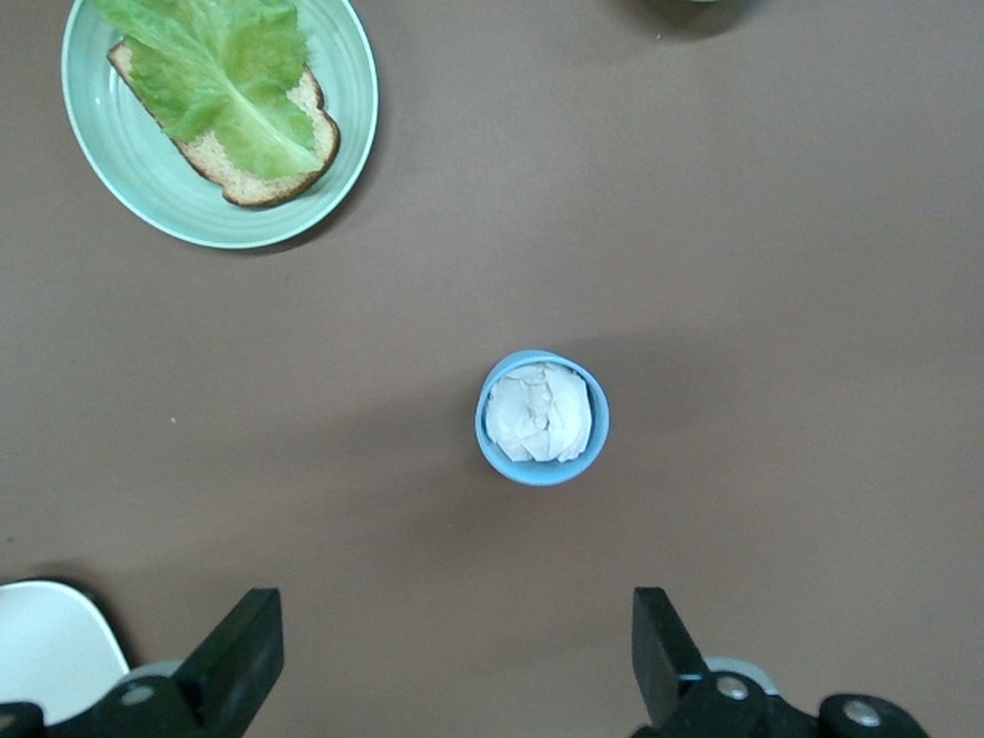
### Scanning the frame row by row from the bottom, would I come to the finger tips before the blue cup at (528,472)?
yes

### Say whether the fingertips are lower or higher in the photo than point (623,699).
higher

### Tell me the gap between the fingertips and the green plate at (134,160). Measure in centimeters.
39.1 cm

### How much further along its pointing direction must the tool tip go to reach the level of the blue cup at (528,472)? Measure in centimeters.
20.4 cm

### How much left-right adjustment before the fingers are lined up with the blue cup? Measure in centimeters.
right 2.9 cm

